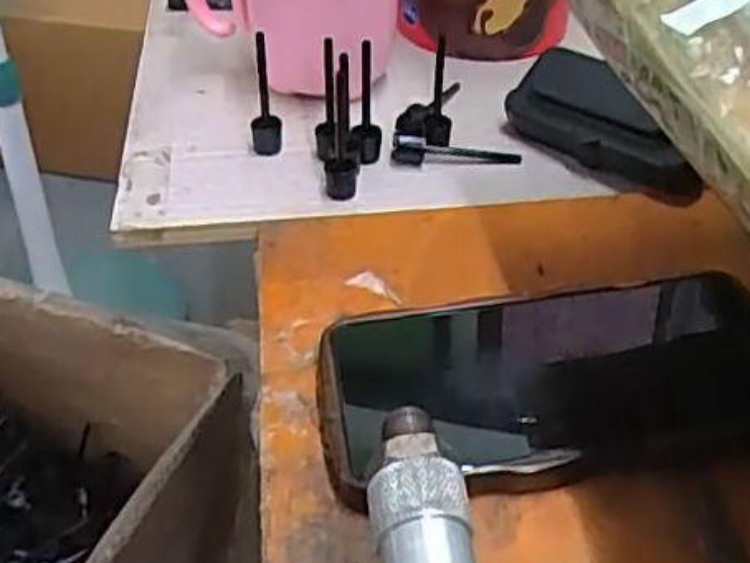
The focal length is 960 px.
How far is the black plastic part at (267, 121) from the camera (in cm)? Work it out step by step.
Edge pixels: (261, 31), (261, 156)
Physical size ≈ 6.0 cm
Size in pixels = 156 - 31 = 125 px
Depth = focal length × physical size / size in pixels = 960 × 6.0 / 125 = 46.1 cm
